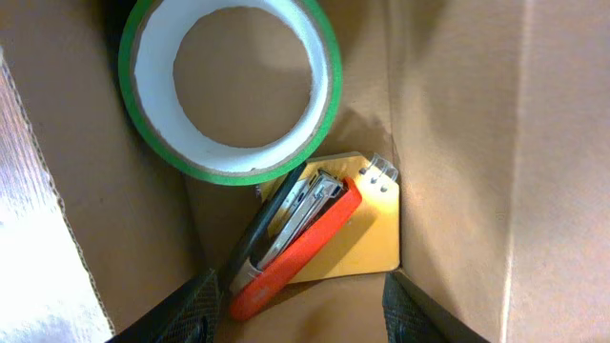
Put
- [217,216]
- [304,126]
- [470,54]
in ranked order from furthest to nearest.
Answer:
[217,216], [304,126], [470,54]

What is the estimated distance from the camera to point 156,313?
0.214ft

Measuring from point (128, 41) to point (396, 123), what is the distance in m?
0.140

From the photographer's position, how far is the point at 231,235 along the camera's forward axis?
0.648ft

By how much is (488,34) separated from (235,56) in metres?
0.122

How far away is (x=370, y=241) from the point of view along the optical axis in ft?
0.626

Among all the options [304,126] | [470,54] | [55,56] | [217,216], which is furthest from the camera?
[217,216]

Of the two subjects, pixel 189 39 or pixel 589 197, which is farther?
pixel 189 39

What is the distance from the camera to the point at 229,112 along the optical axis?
0.587 ft

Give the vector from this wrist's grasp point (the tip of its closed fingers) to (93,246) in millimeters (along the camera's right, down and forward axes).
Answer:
(-65, -11, 1)

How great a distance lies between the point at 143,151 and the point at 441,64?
13.5 cm

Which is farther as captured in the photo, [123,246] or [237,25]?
[237,25]

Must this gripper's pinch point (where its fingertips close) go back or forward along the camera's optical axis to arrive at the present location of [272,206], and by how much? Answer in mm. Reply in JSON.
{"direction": "forward", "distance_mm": 68}

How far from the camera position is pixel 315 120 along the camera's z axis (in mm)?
139

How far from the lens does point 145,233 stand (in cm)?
13.1

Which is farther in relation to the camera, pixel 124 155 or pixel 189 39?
pixel 189 39

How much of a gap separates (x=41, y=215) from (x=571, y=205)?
0.260 metres

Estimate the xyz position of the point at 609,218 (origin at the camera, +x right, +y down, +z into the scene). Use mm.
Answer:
(103, 16, 103)

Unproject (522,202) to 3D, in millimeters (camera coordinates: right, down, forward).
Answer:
(71, 10, 98)

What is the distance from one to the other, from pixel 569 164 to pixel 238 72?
0.152 metres

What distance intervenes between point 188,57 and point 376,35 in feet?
0.347

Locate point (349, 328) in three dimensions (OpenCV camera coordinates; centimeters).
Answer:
(2.5, 8.3, 16.3)

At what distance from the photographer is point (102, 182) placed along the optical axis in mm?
105

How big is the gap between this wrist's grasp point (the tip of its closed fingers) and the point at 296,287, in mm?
112

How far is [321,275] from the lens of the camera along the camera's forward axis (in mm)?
197

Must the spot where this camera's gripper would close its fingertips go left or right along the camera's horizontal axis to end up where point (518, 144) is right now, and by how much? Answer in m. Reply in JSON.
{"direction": "right", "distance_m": 0.066}

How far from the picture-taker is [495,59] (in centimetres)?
9.7
